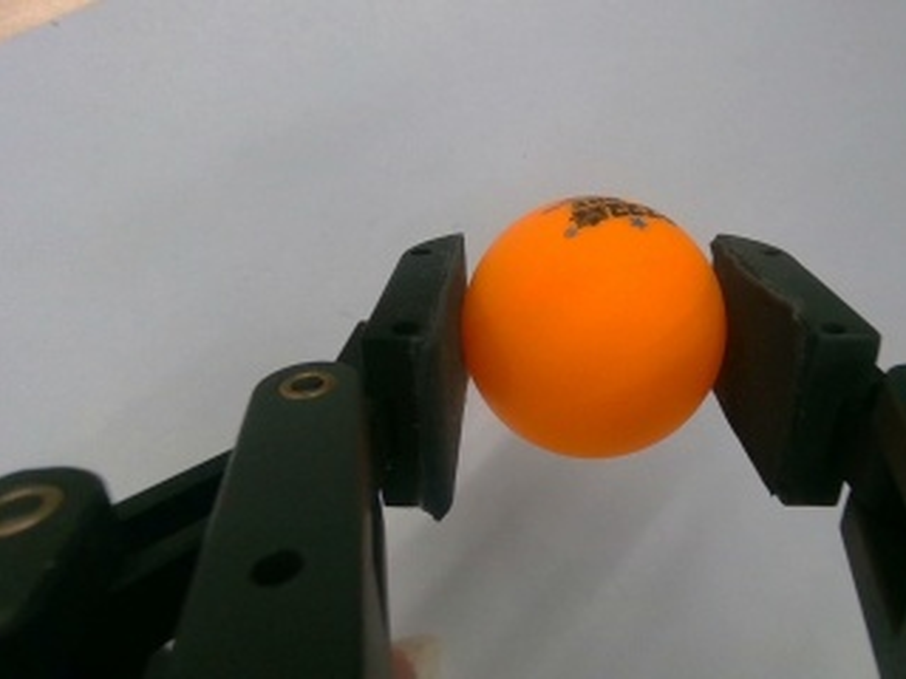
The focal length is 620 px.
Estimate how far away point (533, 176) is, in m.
0.19
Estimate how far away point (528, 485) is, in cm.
15.3
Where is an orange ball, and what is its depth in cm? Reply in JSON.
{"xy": [593, 312], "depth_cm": 8.5}
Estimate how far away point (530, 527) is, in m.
0.15
